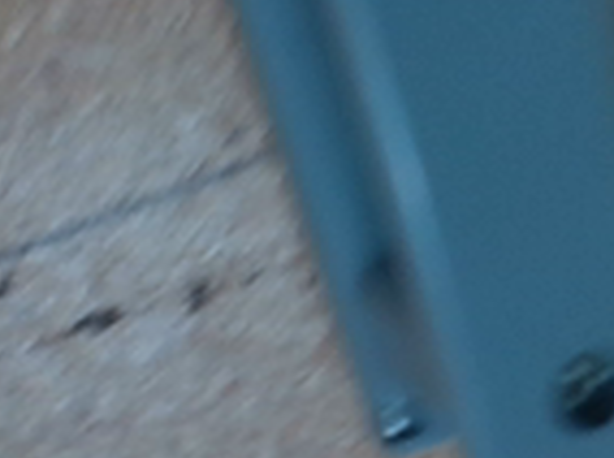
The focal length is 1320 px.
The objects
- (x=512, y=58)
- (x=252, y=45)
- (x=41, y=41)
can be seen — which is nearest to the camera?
(x=512, y=58)

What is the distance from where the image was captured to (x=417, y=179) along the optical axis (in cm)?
10.3

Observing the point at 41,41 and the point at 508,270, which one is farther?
the point at 41,41

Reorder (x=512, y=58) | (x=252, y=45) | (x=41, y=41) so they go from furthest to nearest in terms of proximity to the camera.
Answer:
1. (x=41, y=41)
2. (x=252, y=45)
3. (x=512, y=58)

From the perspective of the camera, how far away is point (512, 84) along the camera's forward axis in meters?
0.102

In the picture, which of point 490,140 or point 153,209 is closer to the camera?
point 490,140

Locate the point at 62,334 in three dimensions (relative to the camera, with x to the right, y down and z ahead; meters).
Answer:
(-0.030, 0.013, 0.171)

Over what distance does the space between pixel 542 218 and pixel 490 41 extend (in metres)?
0.015

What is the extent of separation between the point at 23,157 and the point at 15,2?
1.9 centimetres

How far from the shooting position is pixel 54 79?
0.164m

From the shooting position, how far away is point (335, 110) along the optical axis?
140 mm

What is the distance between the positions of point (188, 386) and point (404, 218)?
0.253ft

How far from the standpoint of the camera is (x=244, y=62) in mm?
166

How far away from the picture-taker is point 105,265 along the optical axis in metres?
0.169

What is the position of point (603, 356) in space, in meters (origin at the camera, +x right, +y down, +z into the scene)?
(0.025, 0.011, 0.109)

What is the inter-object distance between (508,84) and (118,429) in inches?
3.55

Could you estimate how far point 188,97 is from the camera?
16.6cm

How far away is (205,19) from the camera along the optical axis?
164 mm

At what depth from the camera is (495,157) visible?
0.340 feet

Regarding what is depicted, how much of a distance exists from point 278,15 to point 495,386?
0.164 feet

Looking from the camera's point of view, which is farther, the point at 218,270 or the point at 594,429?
the point at 218,270

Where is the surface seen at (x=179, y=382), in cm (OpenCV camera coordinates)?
(-1.6, 2.0, 17.4)
